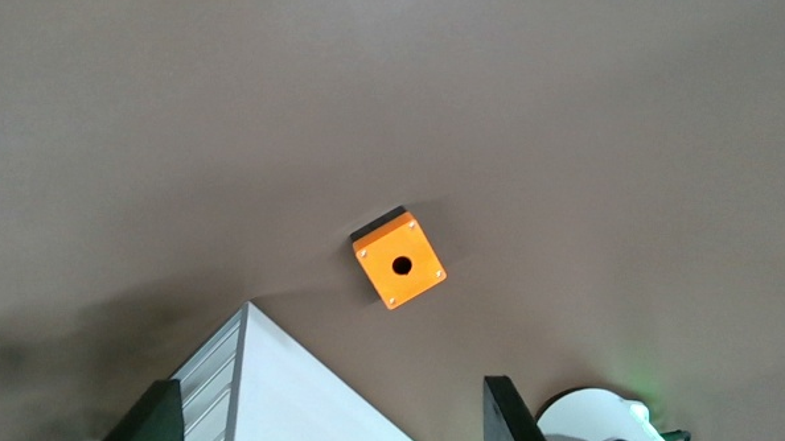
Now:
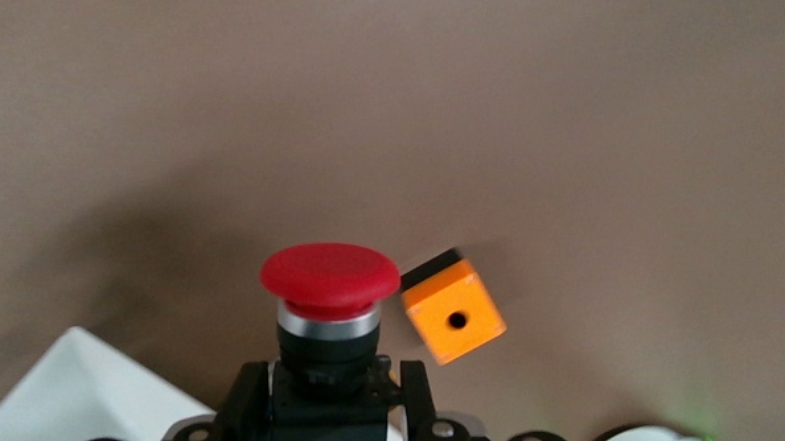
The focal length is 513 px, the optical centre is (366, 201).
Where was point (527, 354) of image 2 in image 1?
[476, 312]
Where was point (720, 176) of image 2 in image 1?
[640, 141]
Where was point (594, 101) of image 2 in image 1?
[521, 69]
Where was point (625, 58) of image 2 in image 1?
[546, 32]
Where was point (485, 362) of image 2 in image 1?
[436, 319]
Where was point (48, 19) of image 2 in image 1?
out of view
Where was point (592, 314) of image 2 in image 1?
[534, 273]
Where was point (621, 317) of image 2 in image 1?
[561, 276]
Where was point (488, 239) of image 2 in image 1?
[432, 197]
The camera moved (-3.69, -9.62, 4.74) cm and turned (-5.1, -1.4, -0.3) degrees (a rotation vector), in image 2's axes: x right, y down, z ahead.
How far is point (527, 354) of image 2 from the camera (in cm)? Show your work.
In image 1: (476, 312)
Lens distortion: small
Corrected for the turn = (476, 312) rotated by (5.1, 1.4, 0.3) degrees = (487, 266)
Parallax in y = 266 - 354 = -88 px
Pixels from centre = 266 - 201 = 65 px
Depth = (focal length * move down - pixels from centre * move ahead) / parallax = (513 * (-9.62) - 65 * 4.74) / (-88) = (-4935.06 - 308.1) / (-88) = -5243.16 / (-88) = 59.6 cm
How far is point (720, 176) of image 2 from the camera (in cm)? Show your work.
In image 1: (640, 141)
Lens distortion: small
Corrected for the turn = (640, 141) rotated by (5.1, 1.4, 0.3) degrees = (661, 94)
Parallax in y = 94 - 176 = -82 px
Pixels from centre = 94 - 201 = -107 px
Depth = (focal length * move down - pixels from centre * move ahead) / parallax = (513 * (-9.62) - (-107) * 4.74) / (-82) = (-4935.06 - (-507.18)) / (-82) = -4427.88 / (-82) = 54.0 cm
